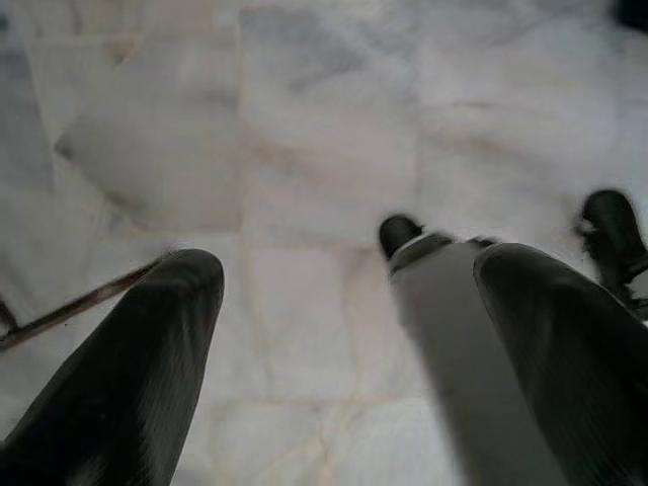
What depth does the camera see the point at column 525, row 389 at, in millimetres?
I'd estimate 85 mm.
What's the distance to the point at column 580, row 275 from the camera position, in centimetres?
I'd say 7.9 cm.
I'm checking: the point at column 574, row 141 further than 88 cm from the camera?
Nope
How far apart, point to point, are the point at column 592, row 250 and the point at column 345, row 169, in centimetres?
Roughly 36.8 cm in a straight line.
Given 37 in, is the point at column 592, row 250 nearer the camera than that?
Yep
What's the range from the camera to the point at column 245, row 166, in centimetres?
About 61.6 cm.
